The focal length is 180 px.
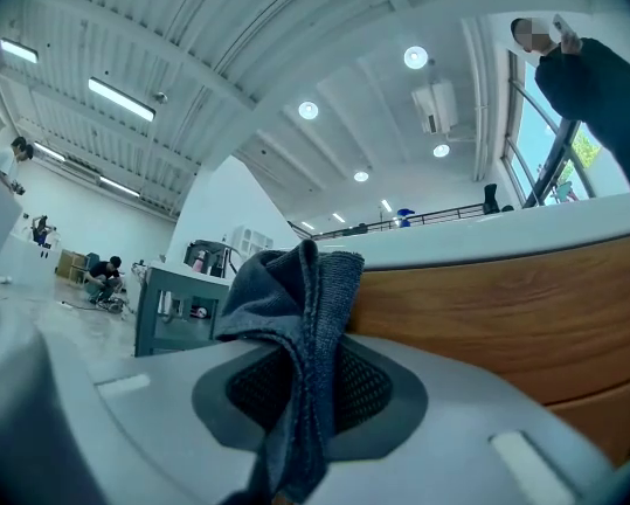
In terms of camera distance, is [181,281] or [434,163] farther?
[434,163]

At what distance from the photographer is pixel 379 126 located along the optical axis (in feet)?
15.968

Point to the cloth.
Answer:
(296, 337)

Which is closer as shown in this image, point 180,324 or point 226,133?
point 180,324

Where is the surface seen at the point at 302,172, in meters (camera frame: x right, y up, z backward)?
(-0.575, 3.584, -7.438)

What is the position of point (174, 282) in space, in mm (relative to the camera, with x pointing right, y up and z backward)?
(-631, -140, -670)

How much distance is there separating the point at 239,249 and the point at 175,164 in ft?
7.195

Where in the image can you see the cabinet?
[524, 302]

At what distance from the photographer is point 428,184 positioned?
561.7 cm

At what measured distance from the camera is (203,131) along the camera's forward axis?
84.06 inches

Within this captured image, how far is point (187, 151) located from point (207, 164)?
1.611 ft

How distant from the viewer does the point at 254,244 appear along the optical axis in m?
4.147

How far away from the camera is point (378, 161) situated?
20.970 ft

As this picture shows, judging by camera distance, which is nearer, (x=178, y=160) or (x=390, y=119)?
(x=178, y=160)

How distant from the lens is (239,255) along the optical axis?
8.779 feet

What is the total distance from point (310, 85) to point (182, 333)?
2299 mm

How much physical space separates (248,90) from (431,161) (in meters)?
6.735

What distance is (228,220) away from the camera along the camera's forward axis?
3.691 m

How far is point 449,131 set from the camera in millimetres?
3804
